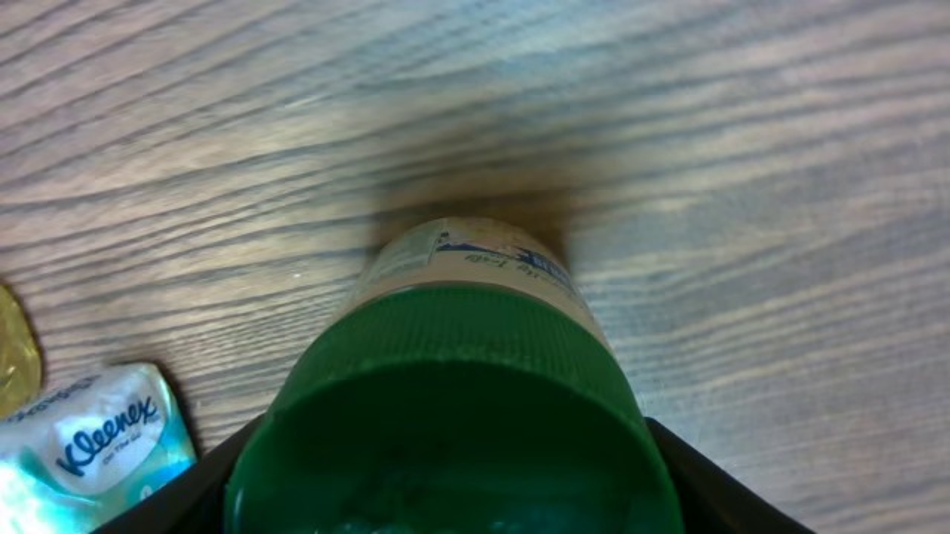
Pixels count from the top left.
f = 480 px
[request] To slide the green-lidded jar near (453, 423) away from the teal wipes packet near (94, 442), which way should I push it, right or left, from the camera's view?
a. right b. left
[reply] a
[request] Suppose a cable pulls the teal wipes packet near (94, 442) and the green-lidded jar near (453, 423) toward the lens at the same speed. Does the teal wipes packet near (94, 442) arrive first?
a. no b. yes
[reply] a
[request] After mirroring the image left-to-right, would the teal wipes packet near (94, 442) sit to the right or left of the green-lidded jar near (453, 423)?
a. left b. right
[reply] b
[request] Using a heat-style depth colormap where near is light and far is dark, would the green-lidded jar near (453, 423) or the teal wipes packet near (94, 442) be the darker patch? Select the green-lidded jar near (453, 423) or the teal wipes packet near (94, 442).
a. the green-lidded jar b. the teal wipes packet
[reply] b
